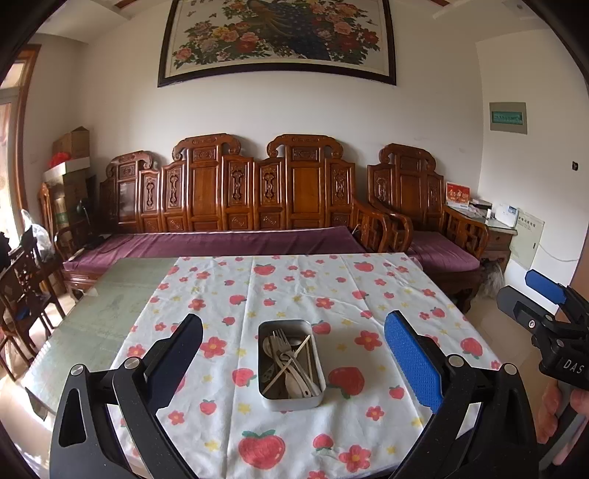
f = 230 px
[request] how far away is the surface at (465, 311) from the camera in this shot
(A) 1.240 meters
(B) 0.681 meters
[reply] (A)
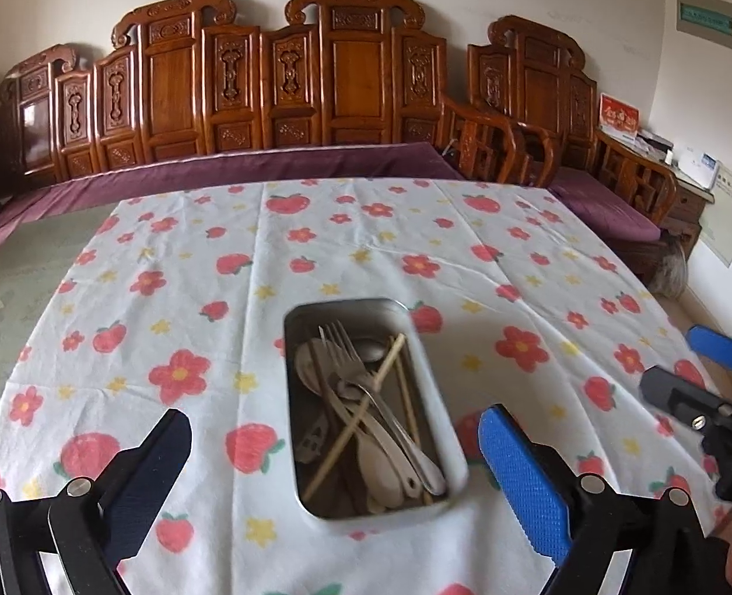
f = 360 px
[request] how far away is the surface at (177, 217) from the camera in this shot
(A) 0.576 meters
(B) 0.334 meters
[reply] (A)
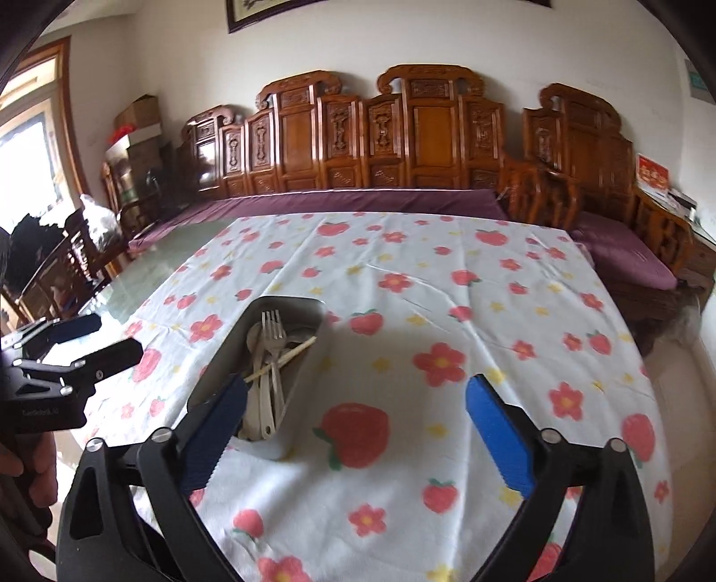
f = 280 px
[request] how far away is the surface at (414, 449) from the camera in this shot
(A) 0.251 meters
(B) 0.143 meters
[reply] (A)
